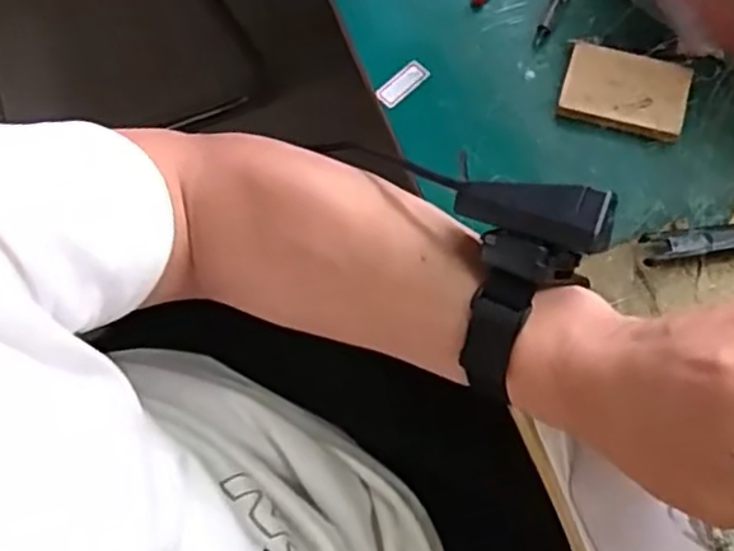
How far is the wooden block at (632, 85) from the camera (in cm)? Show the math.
Edges: (564, 75), (687, 106)
Actual span ≈ 7.6 cm
Span in pixels = √((687 - 564)² + (106 - 75)²) = 127 px
Focal length ≈ 780 px
Distance from the camera = focal length · actual span / span in pixels = 780 · 7.6 / 127 = 46.7 cm
